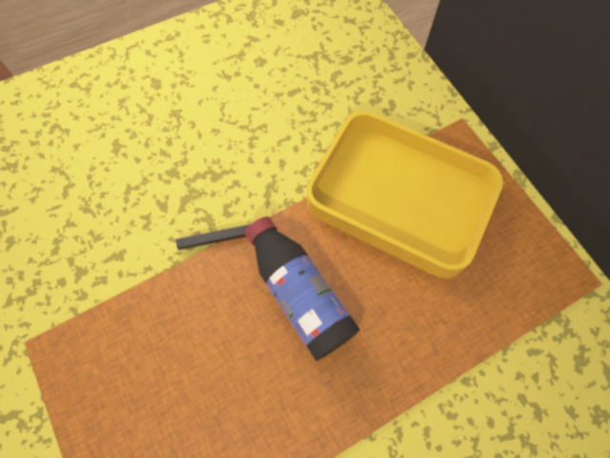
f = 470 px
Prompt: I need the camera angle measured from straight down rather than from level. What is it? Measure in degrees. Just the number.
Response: 23

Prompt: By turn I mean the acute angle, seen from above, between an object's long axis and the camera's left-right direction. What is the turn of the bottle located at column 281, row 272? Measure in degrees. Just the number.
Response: 57

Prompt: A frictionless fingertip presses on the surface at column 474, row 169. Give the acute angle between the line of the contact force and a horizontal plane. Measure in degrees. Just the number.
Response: 1

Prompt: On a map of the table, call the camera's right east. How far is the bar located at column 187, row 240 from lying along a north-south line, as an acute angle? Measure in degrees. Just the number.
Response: 77

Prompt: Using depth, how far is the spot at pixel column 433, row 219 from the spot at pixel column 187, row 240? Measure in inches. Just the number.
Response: 10.2

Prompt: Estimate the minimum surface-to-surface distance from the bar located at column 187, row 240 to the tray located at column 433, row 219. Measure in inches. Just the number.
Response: 2.1

